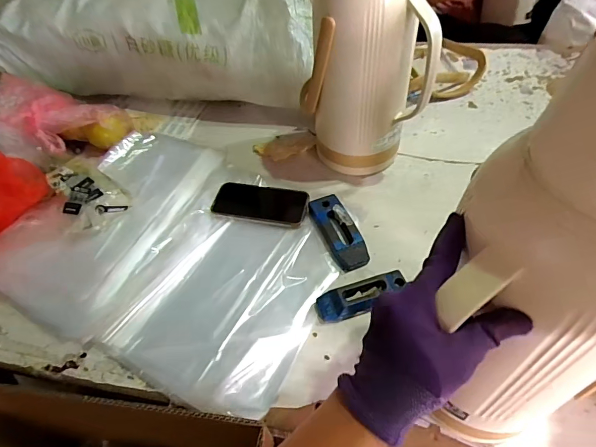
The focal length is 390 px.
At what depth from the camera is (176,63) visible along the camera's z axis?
0.776 meters

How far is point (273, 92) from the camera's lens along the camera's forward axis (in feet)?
2.604

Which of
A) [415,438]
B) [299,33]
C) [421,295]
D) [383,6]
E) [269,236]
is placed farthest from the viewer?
[299,33]

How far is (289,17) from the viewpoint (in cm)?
74.0

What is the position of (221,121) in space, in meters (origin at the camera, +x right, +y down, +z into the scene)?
(-0.169, -0.226, 0.872)

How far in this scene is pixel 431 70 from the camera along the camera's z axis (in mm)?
553

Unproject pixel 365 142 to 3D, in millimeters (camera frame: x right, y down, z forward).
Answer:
(114, -136, 663)

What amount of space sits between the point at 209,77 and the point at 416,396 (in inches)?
28.14

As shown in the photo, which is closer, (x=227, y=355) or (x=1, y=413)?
(x=227, y=355)

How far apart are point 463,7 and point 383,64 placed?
0.996m

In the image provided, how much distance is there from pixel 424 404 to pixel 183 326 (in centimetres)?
38.4

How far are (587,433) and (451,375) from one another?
32.7 cm

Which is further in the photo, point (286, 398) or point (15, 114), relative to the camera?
point (15, 114)

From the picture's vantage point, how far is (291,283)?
58.9cm

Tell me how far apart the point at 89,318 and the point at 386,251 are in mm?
455

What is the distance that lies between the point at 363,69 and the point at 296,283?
0.326 meters

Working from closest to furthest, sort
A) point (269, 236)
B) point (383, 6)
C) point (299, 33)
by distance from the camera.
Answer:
point (383, 6), point (269, 236), point (299, 33)

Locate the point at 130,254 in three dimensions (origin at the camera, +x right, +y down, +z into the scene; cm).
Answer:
(-26.5, 4.9, 62.1)

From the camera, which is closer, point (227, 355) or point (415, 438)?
point (415, 438)

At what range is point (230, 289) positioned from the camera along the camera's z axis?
0.590m

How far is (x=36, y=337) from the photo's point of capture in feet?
1.787

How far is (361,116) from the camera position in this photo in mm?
623

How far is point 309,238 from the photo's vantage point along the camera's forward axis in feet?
2.103
